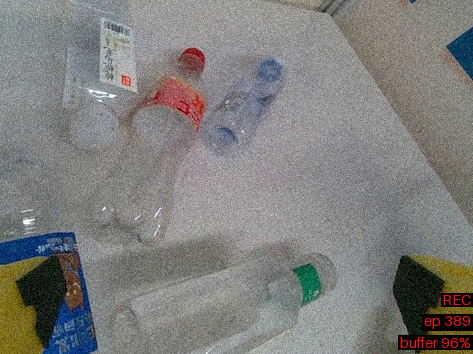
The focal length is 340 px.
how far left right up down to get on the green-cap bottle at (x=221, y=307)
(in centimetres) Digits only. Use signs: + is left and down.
0.2, 13.3
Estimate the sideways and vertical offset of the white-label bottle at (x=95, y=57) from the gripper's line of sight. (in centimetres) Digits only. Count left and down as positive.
11.7, -1.3
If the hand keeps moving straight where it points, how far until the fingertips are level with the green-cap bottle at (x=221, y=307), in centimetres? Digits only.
9.6
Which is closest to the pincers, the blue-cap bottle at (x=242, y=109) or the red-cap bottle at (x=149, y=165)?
red-cap bottle
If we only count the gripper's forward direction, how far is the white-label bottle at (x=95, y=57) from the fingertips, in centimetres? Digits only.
23.9
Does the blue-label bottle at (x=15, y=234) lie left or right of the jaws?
left
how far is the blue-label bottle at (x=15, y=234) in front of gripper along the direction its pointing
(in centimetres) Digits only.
9.5
